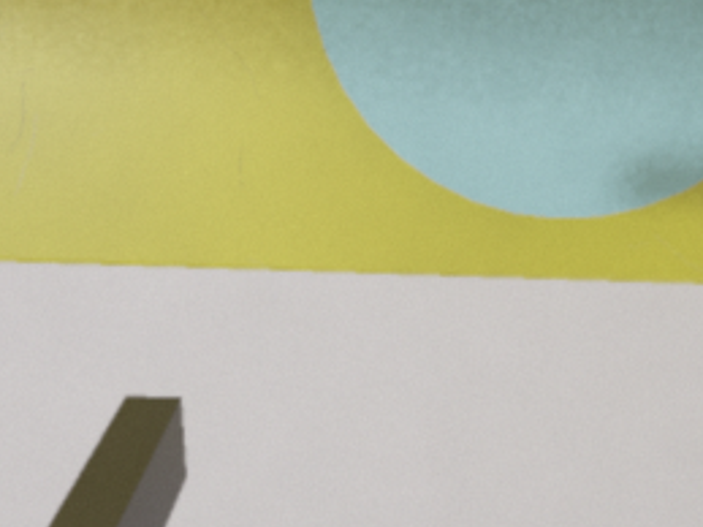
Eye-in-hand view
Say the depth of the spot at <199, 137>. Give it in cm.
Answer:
The depth is 22.7 centimetres.
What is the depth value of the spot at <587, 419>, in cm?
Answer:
It's roughly 114.6 centimetres from the lens.
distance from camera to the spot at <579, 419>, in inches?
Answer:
Depth: 45.1 inches.
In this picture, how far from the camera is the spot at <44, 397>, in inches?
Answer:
48.2 inches, roughly.
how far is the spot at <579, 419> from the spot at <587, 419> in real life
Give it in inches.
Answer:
The distance is about 0.3 inches.
